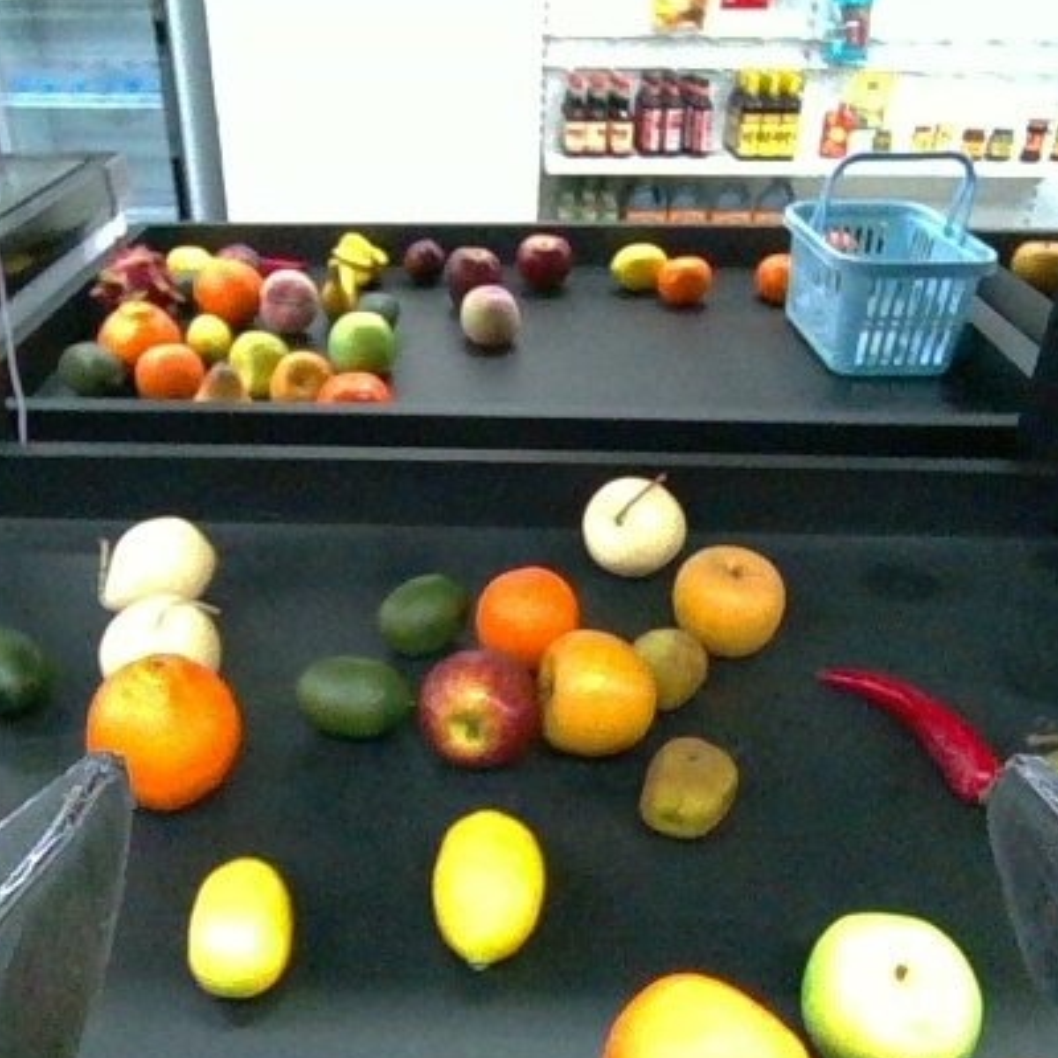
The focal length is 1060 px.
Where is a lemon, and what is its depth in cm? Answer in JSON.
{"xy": [493, 876], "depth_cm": 56.8}
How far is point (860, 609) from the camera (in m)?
0.88
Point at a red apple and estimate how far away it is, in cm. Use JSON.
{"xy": [480, 710], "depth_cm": 68.2}
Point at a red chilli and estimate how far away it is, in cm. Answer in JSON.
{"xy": [945, 731], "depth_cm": 71.4}
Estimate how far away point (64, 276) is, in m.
1.43
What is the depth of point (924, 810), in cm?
67.9
